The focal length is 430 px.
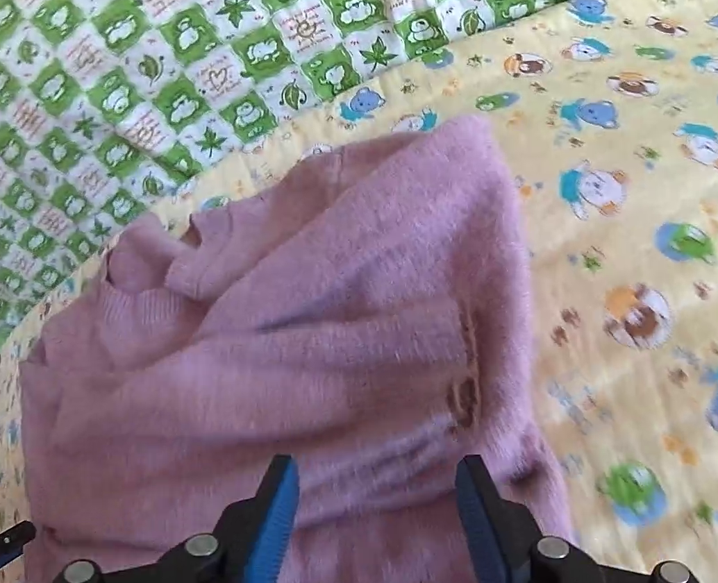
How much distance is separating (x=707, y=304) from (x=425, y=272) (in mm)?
135

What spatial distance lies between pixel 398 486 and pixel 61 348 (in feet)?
1.138

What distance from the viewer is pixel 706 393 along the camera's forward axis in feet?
0.422

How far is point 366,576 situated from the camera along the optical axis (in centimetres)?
15.9

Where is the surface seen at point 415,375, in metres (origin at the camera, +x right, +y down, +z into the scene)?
(0.024, 0.036, 0.181)

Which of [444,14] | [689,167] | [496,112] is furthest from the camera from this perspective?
[444,14]

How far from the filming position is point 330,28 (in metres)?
0.292

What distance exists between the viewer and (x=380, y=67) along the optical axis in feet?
1.043

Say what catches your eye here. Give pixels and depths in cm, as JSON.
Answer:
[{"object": "green checked blanket", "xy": [103, 72], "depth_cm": 27.6}, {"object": "pink sweater", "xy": [311, 329], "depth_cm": 20.7}]

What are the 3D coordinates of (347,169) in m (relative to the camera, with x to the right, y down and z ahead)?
(-0.007, -0.072, 0.243)

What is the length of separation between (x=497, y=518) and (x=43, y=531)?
400mm

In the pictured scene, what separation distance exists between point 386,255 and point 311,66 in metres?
0.210

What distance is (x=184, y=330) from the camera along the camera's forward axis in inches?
10.82

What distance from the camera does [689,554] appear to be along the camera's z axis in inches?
3.93

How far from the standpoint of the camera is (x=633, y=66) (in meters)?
0.215

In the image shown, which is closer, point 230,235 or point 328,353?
point 328,353

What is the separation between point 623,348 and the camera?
15.8 centimetres

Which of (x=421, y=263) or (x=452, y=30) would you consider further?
(x=452, y=30)
